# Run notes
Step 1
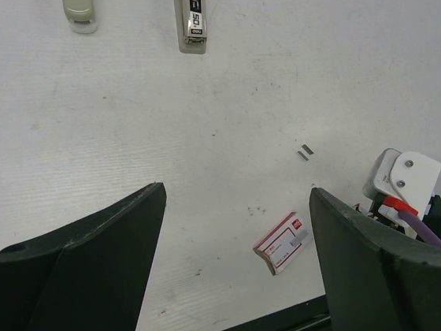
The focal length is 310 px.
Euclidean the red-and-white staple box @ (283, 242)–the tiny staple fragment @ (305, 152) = 118 millimeters
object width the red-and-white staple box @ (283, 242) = 41 millimeters
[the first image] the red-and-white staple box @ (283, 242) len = 61 millimeters
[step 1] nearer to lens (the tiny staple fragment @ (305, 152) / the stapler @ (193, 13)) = the stapler
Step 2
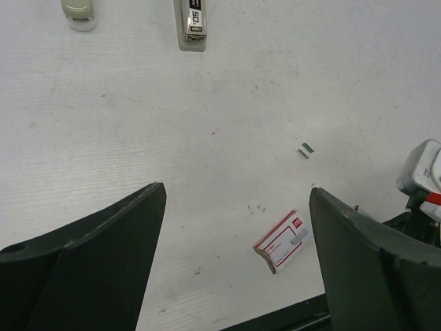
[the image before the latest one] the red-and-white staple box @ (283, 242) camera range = 358 millimeters
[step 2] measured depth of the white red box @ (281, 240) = 356 millimeters
